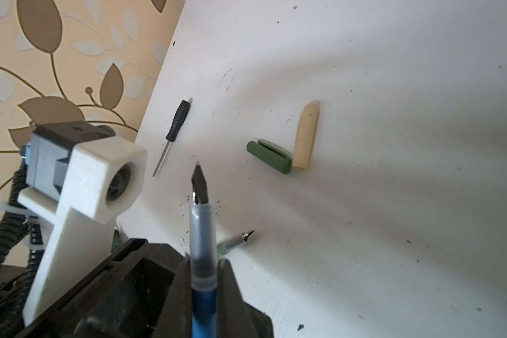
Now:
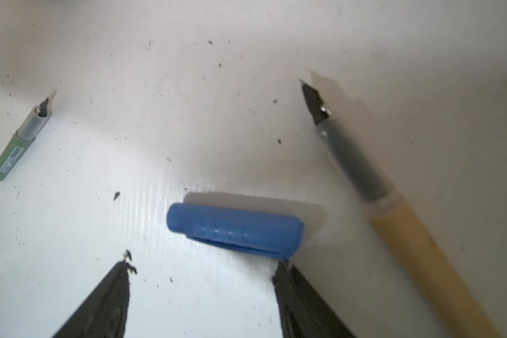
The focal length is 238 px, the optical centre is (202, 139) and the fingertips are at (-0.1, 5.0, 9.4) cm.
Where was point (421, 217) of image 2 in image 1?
out of view
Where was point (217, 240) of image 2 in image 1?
out of view
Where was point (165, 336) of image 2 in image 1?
out of view
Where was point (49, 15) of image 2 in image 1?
[264, 178]
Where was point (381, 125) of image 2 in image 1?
out of view
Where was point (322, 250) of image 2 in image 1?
out of view
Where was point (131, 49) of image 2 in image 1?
[331, 221]
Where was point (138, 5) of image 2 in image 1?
[342, 196]
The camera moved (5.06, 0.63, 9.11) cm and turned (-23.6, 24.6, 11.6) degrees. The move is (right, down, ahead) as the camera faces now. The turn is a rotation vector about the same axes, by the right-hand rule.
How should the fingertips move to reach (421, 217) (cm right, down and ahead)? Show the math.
In image 1: out of view, so can't triangulate
Depth ≈ 7.5 cm
Right of the camera ≈ 6.8 cm
Down from the camera ≈ 2.3 cm
Offset = (right, down, depth) - fingertips = (6.8, 2.3, 7.5) - (-0.1, 5.0, 9.4) = (6.9, -2.7, -1.9) cm
Would the fingertips close on that exact spot? no
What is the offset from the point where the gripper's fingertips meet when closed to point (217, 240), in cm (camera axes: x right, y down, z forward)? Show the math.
In image 1: out of view, so can't triangulate
Depth ≈ 10.2 cm
Right of the camera ≈ 0.6 cm
Down from the camera ≈ 4.1 cm
Offset = (right, down, depth) - fingertips = (0.6, 4.1, 10.2) - (-0.1, 5.0, 9.4) = (0.7, -0.9, 0.8) cm
Would the fingertips close on that exact spot? maybe
